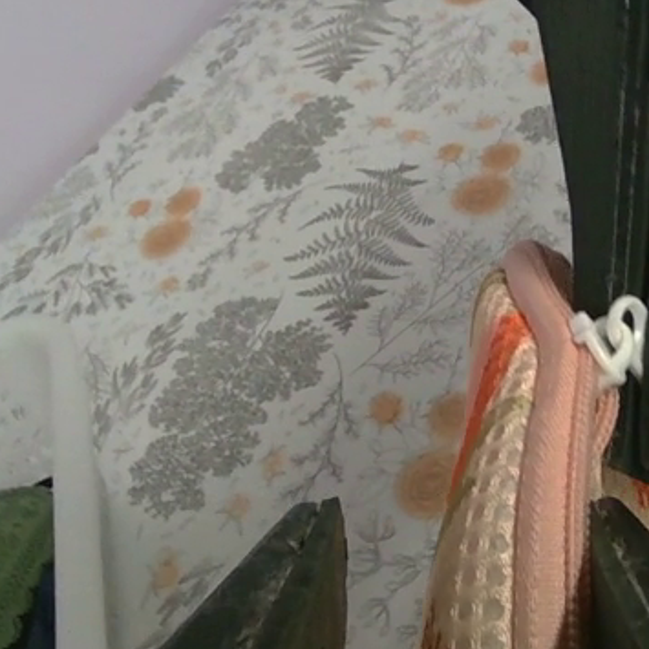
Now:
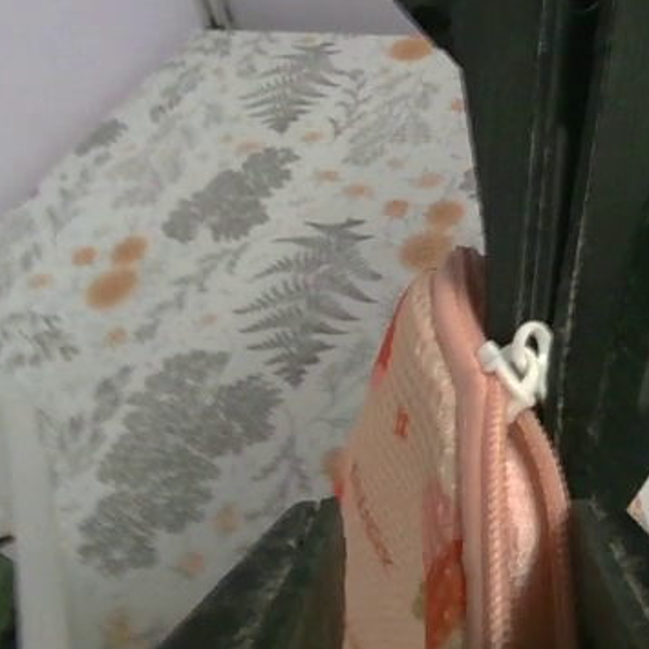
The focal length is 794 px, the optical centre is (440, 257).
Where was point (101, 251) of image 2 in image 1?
[156, 202]
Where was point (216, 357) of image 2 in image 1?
[266, 303]
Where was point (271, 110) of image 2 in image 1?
[325, 60]
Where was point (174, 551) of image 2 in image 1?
[220, 493]
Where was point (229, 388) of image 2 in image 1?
[278, 334]
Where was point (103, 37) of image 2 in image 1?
out of view
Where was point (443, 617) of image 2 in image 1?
moved
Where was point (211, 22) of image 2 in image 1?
out of view
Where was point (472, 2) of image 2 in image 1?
moved
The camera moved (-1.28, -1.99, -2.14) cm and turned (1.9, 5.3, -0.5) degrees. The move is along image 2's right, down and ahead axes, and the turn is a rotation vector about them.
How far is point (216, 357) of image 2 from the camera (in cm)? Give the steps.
Match in image 1: (266, 303)
Lens distortion: small
Without the rotation = (266, 303) rotated by (-1.9, -5.3, 0.5) degrees = (186, 329)
Disparity in x = 186 - 216 = -30 px
Pixels from centre = 186 - 440 = -254 px
Depth = (focal length × move right - pixels from centre × move ahead) / disparity = (794 × (-1.28) - (-254) × (-2.14)) / (-30) = (-1016.32 - 543.56) / (-30) = -1559.88 / (-30) = 52.0 cm
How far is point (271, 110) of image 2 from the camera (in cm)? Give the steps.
Match in image 1: (325, 60)
Lens distortion: small
Without the rotation = (325, 60) rotated by (-1.9, -5.3, 0.5) degrees = (252, 83)
Disparity in y = 83 - 110 = -27 px
Pixels from centre = 83 - 257 = -174 px
Depth = (focal length × move down - pixels from centre × move ahead) / disparity = (794 × (-1.99) - (-174) × (-2.14)) / (-27) = (-1580.06 - 372.36) / (-27) = -1952.42 / (-27) = 72.3 cm
